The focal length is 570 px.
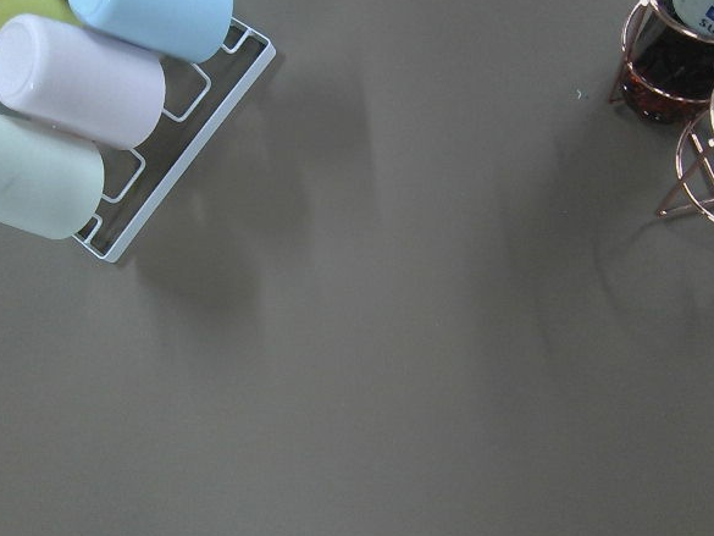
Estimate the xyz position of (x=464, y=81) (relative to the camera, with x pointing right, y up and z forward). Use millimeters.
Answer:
(82, 143, 435)

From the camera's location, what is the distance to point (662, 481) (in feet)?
1.13

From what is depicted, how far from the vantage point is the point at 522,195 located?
15.93 inches

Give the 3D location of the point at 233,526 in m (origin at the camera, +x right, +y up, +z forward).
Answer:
(-0.086, -0.182, 0.397)

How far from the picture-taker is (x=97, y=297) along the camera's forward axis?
0.47 metres

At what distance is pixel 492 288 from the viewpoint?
0.40 metres

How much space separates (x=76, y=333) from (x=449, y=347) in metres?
0.30

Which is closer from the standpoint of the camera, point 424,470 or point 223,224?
point 424,470

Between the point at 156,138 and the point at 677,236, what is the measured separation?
407 mm

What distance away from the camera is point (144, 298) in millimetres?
455

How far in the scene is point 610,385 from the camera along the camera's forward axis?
36.4 cm

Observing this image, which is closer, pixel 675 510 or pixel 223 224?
pixel 675 510

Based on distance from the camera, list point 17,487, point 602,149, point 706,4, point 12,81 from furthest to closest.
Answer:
point 17,487 > point 602,149 > point 12,81 > point 706,4

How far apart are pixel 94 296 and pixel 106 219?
6.5 cm

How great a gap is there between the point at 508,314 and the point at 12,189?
322 millimetres

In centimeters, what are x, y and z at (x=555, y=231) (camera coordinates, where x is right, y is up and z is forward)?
(13.8, 2.5, 39.4)

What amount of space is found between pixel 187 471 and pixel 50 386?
14.0 centimetres

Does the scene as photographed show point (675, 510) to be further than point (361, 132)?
No

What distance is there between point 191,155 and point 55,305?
169 millimetres

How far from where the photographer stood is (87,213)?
0.38m

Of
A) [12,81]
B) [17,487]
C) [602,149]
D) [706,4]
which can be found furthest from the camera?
[17,487]

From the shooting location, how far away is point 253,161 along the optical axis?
46.1 centimetres

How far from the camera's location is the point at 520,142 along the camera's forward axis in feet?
1.36
